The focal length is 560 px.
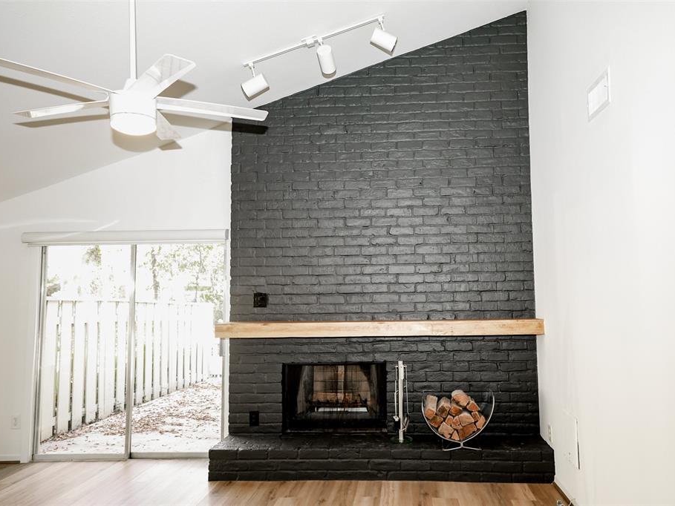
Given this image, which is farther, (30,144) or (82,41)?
(30,144)

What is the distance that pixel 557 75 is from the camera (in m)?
3.51

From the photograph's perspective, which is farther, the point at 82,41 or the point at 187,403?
the point at 187,403

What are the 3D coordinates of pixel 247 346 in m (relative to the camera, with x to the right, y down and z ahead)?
(-0.70, 0.73, 4.38)

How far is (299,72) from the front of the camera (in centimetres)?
422

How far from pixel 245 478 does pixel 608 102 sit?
3197 millimetres

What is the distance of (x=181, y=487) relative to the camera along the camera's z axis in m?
3.78

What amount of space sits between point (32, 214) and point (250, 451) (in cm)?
273

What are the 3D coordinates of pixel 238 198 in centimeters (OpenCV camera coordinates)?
(-80, -44, 452)

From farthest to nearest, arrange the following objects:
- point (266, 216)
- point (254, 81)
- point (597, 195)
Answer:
point (266, 216)
point (254, 81)
point (597, 195)

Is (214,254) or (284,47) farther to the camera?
(214,254)

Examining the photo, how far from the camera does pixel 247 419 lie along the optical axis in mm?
4318

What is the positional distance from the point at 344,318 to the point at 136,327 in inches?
69.1

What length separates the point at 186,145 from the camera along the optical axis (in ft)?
15.3

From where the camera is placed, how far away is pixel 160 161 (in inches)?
185

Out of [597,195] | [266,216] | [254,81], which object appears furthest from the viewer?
[266,216]

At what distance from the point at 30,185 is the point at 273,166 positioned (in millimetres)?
1993

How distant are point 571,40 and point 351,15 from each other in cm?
136

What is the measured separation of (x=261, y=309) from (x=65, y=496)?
180 cm

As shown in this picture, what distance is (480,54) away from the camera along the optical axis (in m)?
4.44

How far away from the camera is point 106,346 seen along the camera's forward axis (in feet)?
15.3

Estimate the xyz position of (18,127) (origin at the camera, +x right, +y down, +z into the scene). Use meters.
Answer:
(-2.03, -0.80, 3.57)

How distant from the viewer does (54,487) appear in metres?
3.84
